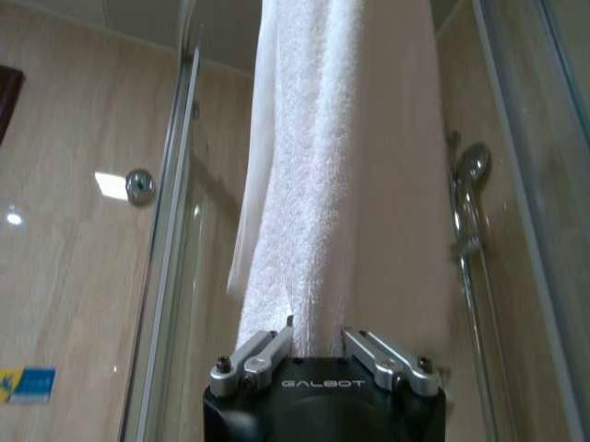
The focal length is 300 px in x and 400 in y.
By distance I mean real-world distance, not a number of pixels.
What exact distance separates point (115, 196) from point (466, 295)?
3.773 ft

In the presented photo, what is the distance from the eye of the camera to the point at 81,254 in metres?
0.938

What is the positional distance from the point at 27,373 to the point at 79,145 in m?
0.560

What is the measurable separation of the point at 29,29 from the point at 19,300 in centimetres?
76.6

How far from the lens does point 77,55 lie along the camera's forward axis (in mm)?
1120

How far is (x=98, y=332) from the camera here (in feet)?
2.928

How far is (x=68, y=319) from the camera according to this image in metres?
0.883

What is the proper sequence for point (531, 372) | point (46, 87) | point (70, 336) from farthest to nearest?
point (46, 87), point (70, 336), point (531, 372)

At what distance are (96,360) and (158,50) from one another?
90.0 cm

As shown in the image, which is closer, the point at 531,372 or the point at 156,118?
the point at 531,372

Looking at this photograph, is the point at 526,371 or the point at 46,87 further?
the point at 46,87

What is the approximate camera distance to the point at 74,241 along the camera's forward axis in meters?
0.945

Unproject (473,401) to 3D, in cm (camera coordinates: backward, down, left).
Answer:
(-82.9, 36.6, -49.1)

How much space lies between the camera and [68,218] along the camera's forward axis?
37.82 inches

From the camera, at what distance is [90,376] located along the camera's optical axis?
85.9 centimetres

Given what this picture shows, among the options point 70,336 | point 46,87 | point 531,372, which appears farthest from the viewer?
point 46,87

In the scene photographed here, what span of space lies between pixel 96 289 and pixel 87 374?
186 mm

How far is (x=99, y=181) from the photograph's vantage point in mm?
1020

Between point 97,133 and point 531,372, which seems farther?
point 97,133

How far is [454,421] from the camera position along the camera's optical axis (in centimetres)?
86.3

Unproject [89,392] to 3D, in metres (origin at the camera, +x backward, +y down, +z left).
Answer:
(-0.848, 0.356, 0.592)

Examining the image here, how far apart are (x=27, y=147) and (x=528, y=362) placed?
1.551m

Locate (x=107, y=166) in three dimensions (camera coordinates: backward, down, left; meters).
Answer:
(-1.046, -0.159, 0.667)
